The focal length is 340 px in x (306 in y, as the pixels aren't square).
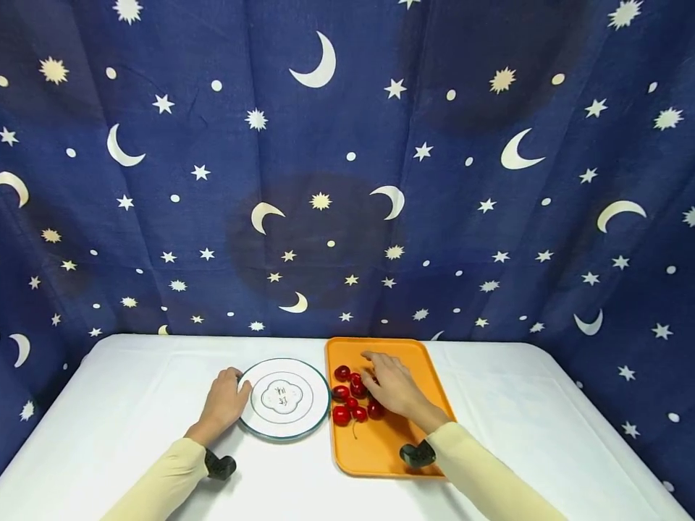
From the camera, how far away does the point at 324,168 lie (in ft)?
1.75

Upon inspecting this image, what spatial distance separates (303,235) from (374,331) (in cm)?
31.5

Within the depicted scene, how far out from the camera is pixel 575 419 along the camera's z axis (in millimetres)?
676

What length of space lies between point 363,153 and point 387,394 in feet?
1.38

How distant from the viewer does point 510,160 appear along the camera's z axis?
1.909 ft

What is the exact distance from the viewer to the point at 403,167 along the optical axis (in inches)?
20.67

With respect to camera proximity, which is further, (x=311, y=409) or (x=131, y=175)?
(x=311, y=409)

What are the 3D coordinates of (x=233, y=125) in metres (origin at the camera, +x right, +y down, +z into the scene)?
(-0.165, -0.219, 0.474)

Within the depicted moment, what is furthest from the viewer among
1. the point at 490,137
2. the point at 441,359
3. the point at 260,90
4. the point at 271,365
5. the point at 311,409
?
the point at 441,359

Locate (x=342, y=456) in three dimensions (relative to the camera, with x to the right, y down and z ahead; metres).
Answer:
(-0.010, 0.344, 0.544)

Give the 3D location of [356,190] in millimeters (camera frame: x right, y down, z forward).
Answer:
(12, -126, 563)

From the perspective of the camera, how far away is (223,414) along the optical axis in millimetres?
499

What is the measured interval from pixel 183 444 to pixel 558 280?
2.434 ft

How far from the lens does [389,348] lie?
75.7 centimetres

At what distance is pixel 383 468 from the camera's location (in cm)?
53.9

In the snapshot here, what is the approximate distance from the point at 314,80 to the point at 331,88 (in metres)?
0.03

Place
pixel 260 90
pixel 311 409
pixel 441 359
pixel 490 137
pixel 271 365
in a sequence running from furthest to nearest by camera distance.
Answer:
pixel 441 359 → pixel 271 365 → pixel 311 409 → pixel 490 137 → pixel 260 90

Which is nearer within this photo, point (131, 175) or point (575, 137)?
point (131, 175)

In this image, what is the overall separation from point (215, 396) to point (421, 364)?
41.6 cm

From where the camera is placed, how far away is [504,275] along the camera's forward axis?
722mm

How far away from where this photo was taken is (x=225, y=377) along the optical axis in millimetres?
581

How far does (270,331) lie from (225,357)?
0.12 m
